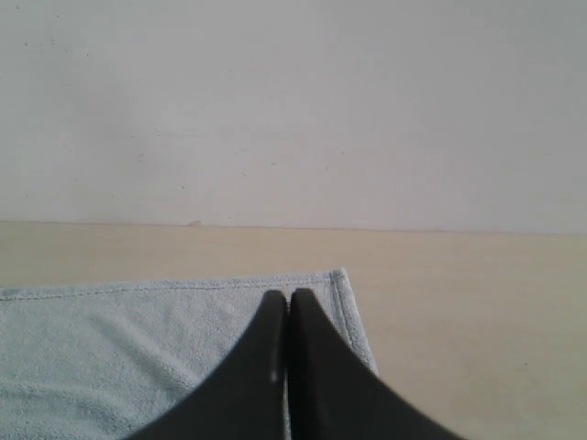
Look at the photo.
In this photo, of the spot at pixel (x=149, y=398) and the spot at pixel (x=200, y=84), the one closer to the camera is the spot at pixel (x=149, y=398).
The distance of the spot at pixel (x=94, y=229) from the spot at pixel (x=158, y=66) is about 0.281 metres.
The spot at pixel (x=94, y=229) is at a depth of 0.726 metres.
